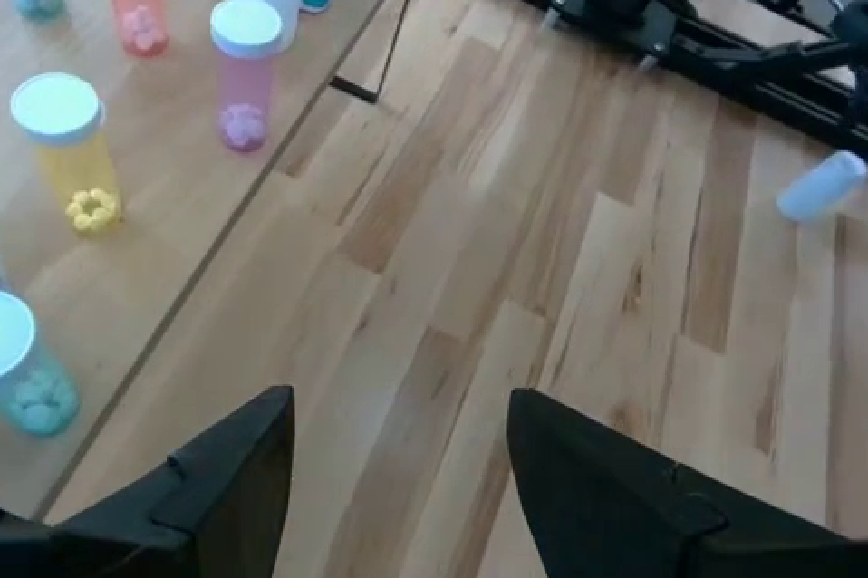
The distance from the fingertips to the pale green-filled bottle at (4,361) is 4 inches.
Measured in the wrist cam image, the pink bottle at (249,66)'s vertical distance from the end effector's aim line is 3 inches up.
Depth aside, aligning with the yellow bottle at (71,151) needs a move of 4 inches to the left and 2 inches up.
